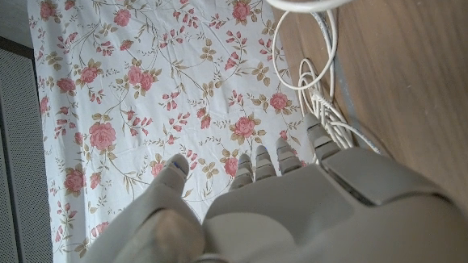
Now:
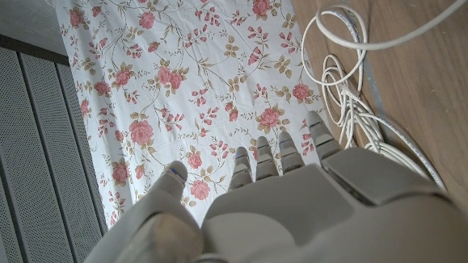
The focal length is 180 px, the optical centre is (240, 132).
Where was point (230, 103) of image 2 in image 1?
[203, 109]
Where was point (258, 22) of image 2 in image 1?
[237, 27]
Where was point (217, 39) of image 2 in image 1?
[193, 41]
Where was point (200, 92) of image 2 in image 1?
[171, 95]
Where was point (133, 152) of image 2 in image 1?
[90, 158]
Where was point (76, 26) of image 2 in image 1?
[45, 18]
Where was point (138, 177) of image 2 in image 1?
[93, 187]
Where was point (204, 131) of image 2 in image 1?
[172, 138]
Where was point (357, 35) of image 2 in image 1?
[327, 29]
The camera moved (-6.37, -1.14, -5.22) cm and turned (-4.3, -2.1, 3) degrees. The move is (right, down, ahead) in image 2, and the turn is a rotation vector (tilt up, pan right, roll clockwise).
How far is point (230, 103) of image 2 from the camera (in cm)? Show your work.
In image 1: (203, 109)
Lens distortion: small
Corrected for the turn = (203, 109) rotated by (4.3, 2.1, -3) degrees = (208, 97)
Shift in x = 208 - 230 = -22 px
Pixels from centre = 208 - 240 = -32 px
Depth = (focal length × move right - pixels from centre × move ahead) / shift = (180 × (-6.37) - (-32) × (-5.22)) / (-22) = (-1146.6 - 167.04) / (-22) = -1313.64 / (-22) = 59.7 cm
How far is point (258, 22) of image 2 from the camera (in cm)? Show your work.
In image 1: (237, 27)
Lens distortion: small, but non-square pixels can throw off triangulation
Depth by eye ≈ 58.2 cm
